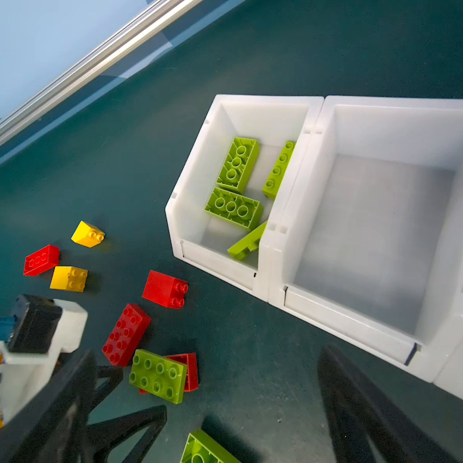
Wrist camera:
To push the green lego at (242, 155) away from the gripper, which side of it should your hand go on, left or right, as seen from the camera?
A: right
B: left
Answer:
B
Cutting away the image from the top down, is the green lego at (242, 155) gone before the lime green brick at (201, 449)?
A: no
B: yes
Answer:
B
